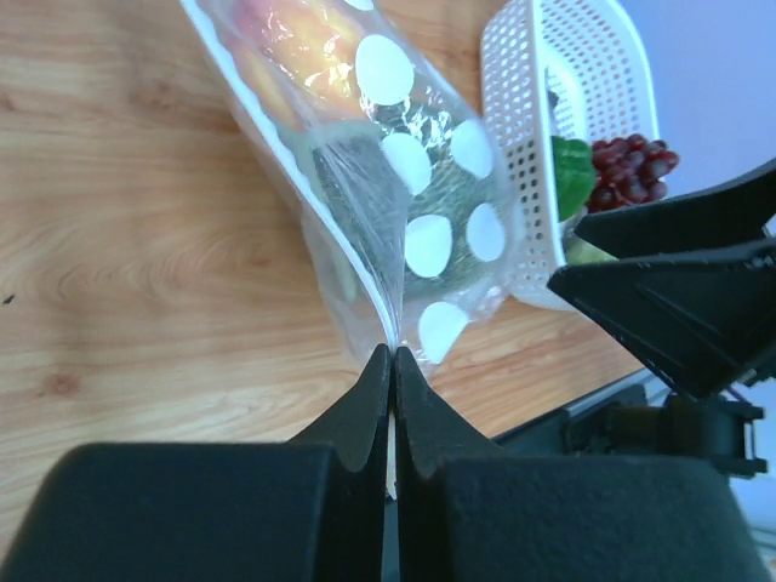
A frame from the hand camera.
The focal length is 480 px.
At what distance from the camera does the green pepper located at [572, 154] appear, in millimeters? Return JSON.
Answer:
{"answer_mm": 392}
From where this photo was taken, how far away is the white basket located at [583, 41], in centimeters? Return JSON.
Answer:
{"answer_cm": 54.8}
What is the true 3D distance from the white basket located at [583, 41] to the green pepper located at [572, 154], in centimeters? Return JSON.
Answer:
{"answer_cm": 24.7}
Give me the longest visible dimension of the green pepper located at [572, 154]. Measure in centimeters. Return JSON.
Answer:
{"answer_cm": 6.5}
